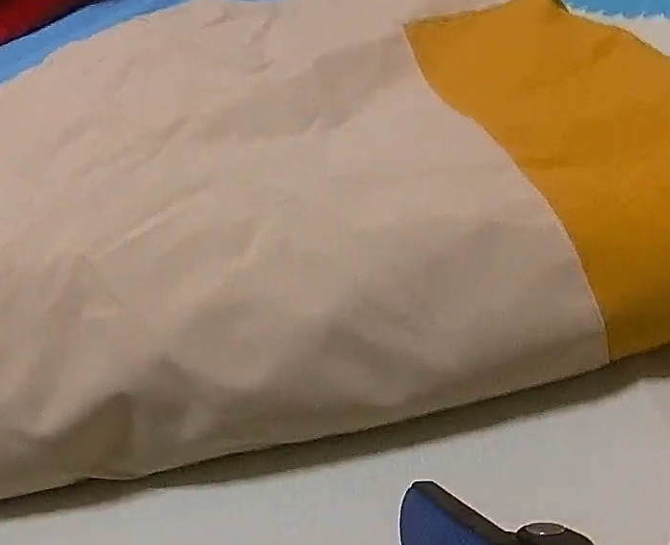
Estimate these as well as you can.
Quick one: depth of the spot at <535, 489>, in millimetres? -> That's 182 mm.
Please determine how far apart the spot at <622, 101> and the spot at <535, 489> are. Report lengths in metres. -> Around 0.145 m.
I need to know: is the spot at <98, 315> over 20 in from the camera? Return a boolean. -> False
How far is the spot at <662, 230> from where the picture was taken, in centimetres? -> About 19.3 cm from the camera.
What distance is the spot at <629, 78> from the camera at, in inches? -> Its depth is about 10.1 in.
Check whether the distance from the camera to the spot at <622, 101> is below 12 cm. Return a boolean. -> False
